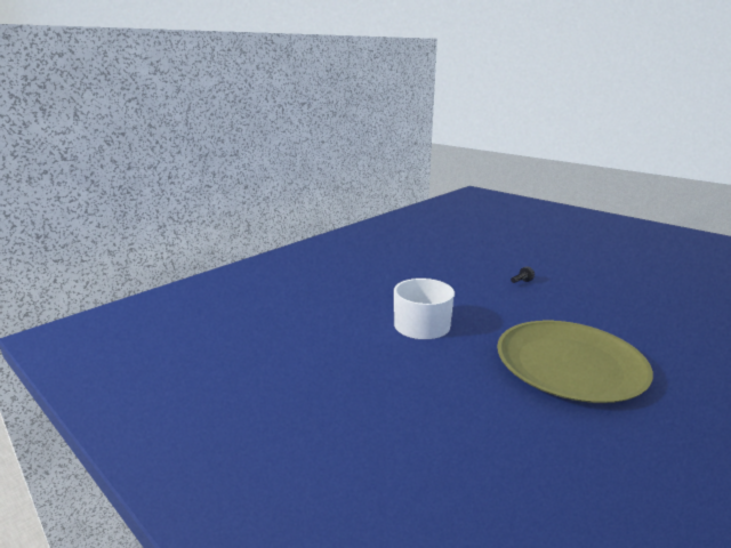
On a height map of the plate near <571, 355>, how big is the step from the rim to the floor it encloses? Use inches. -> 0.4
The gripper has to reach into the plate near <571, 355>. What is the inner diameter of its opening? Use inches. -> 6.2
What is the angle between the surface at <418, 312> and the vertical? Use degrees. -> 2
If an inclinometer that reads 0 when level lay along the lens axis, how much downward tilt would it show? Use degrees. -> 24
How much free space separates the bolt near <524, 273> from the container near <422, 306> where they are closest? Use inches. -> 6.0
